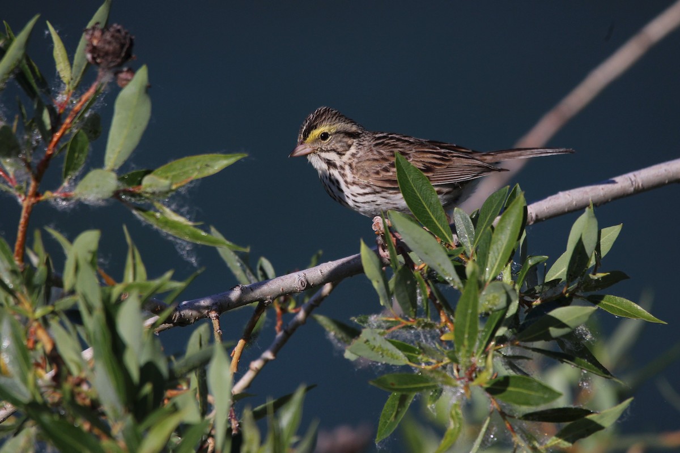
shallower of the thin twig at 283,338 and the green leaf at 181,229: green leaf
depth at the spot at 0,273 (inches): 15.6
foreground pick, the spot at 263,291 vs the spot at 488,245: spot at 488,245
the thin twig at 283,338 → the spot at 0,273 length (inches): 6.9
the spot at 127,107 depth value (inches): 15.9
